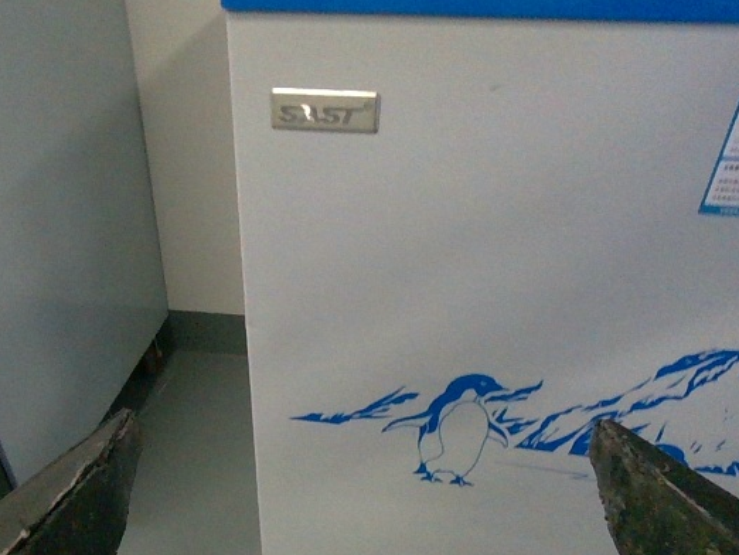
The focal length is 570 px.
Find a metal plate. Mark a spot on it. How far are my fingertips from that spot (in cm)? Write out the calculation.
Where the fingertips would meet: at (363, 436), depth ≈ 10.2 cm
Metal plate: at (324, 111), depth ≈ 35.8 cm
Forward = object depth − fingertip depth = 35.8 − 10.2 = 25.6 cm
Right of the fingertips ≈ -0.2 cm
Down from the fingertips ≈ -15.2 cm
Straight-line distance = √(forward² + right² + down²) = √(25.6² + (-0.2)² + (-15.2)²) = 29.8 cm
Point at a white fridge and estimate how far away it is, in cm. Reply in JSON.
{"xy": [499, 282], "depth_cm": 40.7}
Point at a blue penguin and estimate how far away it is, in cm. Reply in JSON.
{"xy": [456, 428], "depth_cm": 48.3}
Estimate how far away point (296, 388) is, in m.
0.49
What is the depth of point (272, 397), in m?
0.50
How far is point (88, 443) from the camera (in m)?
0.09
